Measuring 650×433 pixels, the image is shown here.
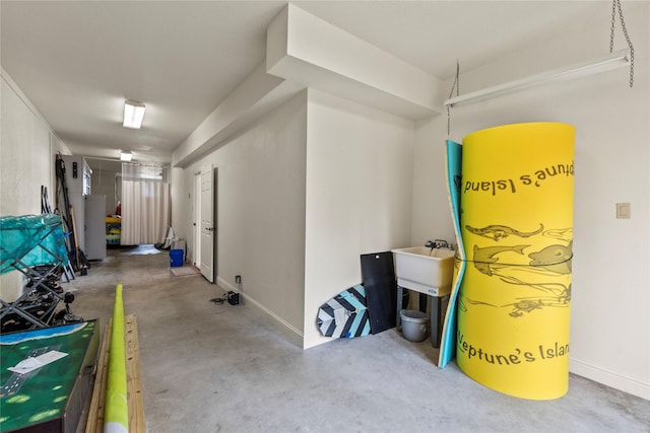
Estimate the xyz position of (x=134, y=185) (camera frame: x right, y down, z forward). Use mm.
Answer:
(-6159, -1018, 9461)

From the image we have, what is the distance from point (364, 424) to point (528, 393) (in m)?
1.27

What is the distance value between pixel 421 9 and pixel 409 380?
2.93m

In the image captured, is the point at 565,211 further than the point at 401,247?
No

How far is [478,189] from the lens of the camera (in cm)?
241

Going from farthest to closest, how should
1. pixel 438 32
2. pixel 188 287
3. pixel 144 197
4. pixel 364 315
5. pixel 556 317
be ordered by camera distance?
pixel 144 197 → pixel 188 287 → pixel 364 315 → pixel 438 32 → pixel 556 317

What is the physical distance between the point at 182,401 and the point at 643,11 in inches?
174

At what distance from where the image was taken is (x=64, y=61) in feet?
10.3

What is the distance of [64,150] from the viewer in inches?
282

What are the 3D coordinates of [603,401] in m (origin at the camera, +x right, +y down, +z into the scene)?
(2.02, 1.34, 2.12)

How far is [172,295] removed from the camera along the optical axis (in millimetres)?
4543

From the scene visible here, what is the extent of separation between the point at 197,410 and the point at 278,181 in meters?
2.22

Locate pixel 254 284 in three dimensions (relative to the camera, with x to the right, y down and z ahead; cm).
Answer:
(-94, 91, 390)

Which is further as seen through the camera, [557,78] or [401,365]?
[401,365]

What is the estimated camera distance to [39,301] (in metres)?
2.99

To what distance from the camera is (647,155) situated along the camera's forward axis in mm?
2146

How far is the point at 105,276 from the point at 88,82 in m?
3.74

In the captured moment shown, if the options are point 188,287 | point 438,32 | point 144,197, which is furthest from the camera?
point 144,197

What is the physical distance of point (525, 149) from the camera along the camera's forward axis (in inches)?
85.7

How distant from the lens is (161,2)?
222cm

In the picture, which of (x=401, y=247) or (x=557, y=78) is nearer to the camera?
(x=557, y=78)

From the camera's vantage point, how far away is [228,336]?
314 centimetres

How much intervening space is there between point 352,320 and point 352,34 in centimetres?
278
